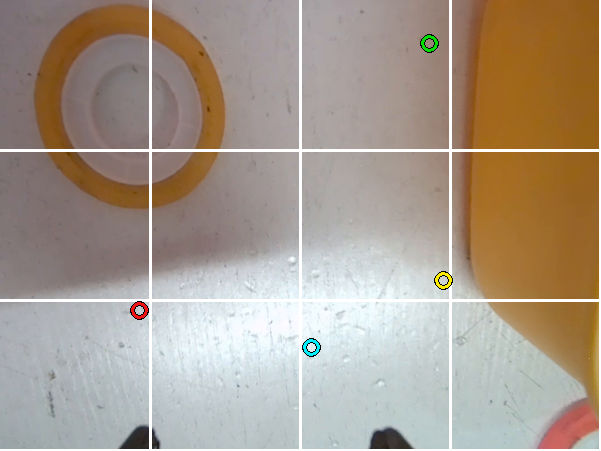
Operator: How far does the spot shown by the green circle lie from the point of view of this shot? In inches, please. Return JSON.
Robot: {"result_in": 5.5}
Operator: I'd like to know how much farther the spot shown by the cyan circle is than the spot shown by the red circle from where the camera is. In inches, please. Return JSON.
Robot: {"result_in": 0.9}
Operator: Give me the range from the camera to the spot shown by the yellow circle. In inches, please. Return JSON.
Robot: {"result_in": 6.4}
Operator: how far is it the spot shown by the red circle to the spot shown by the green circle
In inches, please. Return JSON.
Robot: {"result_in": 5.2}
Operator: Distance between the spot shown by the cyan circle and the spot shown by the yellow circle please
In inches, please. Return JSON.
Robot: {"result_in": 2.3}
